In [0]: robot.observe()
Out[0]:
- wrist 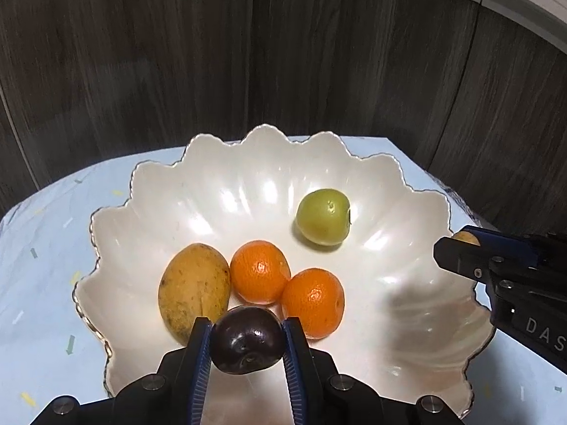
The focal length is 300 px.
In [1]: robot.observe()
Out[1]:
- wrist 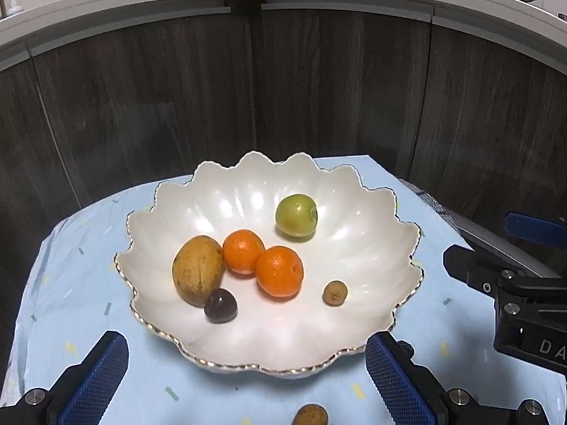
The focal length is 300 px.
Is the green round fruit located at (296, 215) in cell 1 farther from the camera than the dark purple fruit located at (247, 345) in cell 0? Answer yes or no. yes
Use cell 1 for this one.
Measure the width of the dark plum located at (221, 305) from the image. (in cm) 2.9
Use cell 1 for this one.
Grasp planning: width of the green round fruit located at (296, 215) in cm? 4.7
